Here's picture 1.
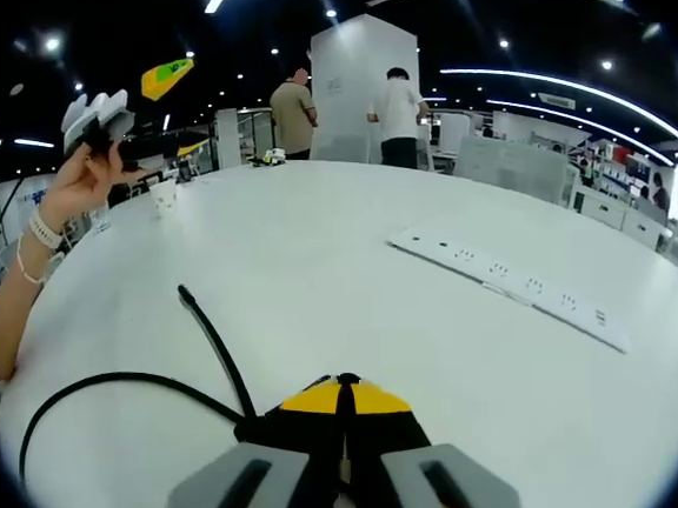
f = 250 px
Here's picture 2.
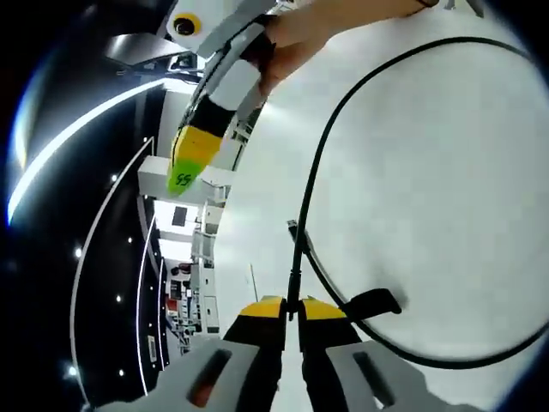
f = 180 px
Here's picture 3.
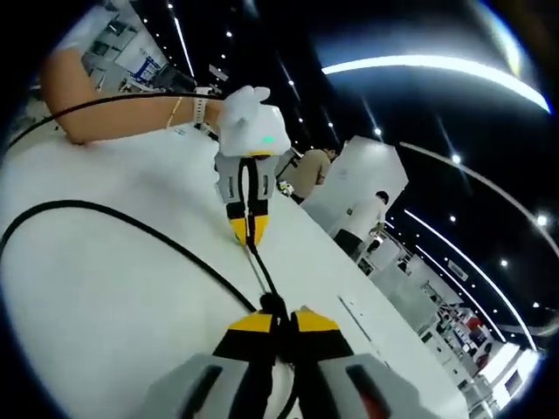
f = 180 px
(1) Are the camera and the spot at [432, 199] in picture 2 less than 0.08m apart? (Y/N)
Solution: N
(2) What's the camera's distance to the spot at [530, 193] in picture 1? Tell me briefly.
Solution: Estimated at 0.637m.
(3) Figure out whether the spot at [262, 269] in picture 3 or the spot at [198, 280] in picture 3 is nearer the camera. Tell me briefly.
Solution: The spot at [198, 280] in picture 3, it seems.
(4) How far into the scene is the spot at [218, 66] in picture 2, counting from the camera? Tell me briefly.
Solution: 0.086m from the camera.
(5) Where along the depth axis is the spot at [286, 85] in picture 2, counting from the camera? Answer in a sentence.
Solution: That's 0.391m.
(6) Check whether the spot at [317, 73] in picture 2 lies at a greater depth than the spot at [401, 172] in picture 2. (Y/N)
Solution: Y
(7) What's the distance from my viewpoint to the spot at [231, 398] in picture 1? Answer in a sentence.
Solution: That's 0.118m.
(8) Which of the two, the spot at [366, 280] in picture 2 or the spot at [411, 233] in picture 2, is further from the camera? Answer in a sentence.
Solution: The spot at [366, 280] in picture 2 is further.
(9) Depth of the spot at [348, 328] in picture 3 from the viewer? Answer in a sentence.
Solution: I'd say 0.264m.
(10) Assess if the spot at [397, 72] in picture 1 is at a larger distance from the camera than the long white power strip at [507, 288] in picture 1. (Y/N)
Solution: Y
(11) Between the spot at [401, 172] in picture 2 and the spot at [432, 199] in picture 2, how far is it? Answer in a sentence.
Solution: It comes to 0.036m.
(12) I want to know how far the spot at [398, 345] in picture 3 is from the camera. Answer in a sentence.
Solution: It's about 0.326m away.
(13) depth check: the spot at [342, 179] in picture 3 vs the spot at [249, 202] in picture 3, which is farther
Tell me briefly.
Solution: the spot at [342, 179] in picture 3
